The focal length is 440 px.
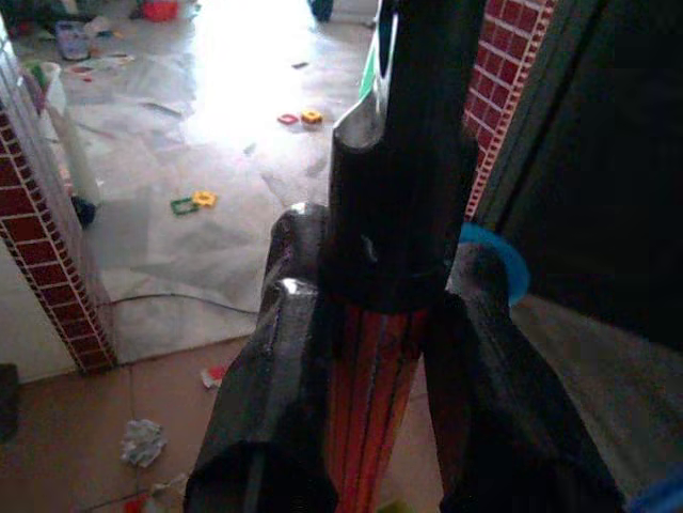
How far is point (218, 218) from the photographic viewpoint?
1321 millimetres

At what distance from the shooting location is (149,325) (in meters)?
1.017

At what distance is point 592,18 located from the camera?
81.7 centimetres

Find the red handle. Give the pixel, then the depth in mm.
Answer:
(375, 395), 92 mm

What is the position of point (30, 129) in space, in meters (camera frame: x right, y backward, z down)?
(-0.469, -0.646, -0.185)

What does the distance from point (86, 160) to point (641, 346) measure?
1.586 m

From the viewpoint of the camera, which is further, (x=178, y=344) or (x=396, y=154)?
(x=178, y=344)

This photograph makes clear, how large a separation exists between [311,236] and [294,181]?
1.451 meters

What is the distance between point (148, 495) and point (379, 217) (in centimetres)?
88.8

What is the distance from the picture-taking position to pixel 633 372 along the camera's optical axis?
106.0 cm

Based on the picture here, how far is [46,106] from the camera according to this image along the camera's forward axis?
2.967ft

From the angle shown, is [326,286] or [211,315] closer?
[326,286]

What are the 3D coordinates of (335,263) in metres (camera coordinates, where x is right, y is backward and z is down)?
(-0.002, -0.076, 0.002)

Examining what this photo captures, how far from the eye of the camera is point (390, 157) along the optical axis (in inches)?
2.46

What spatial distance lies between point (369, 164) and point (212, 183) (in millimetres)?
1473

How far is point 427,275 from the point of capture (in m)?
0.073

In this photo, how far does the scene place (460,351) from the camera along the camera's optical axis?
0.220 feet

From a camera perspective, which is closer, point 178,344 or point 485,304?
point 485,304
